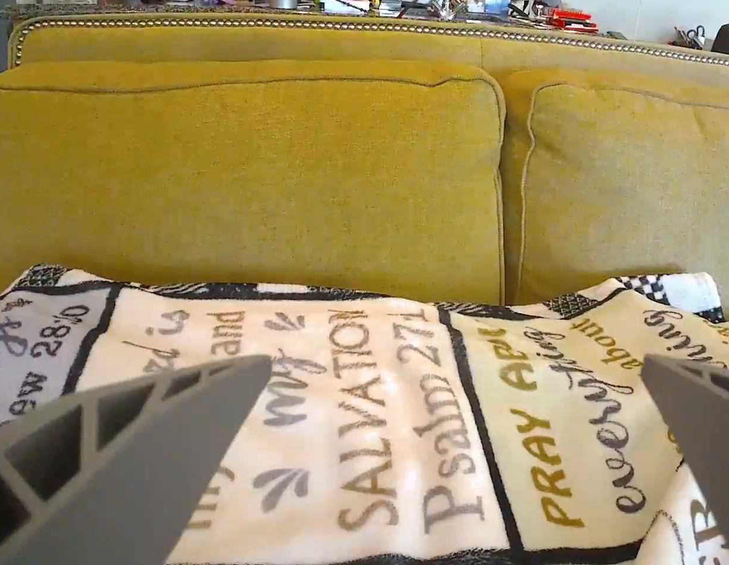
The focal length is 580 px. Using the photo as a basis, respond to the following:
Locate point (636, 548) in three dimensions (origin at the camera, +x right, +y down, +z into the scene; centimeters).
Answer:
(15.3, 15.8, 31.6)

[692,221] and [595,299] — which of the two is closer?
[595,299]

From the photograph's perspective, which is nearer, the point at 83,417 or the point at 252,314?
the point at 83,417

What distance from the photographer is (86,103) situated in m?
0.641

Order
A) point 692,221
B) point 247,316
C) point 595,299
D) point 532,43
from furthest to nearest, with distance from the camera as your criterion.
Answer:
1. point 532,43
2. point 692,221
3. point 595,299
4. point 247,316

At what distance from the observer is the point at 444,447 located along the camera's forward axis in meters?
0.390

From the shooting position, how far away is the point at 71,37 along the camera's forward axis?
788mm

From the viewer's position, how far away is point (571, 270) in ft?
2.219

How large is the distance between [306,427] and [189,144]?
0.370 meters

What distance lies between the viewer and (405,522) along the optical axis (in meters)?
0.333

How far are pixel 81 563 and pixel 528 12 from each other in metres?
2.101

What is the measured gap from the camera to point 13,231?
0.648 metres

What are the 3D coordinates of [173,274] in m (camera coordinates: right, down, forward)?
(-0.203, -0.006, 0.627)

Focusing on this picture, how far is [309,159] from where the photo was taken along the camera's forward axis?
2.056ft

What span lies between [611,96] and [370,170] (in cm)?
32.6

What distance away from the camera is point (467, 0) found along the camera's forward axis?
78.70 inches

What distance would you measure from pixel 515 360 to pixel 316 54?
543 mm

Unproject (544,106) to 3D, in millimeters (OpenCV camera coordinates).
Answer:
(218, -213, 665)

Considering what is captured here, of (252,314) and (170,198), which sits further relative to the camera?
(170,198)

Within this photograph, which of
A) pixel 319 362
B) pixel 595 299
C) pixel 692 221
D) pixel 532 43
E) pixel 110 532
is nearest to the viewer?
pixel 110 532

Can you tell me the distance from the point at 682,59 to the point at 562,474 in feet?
2.546

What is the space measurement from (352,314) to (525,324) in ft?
0.546

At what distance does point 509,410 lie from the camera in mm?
422
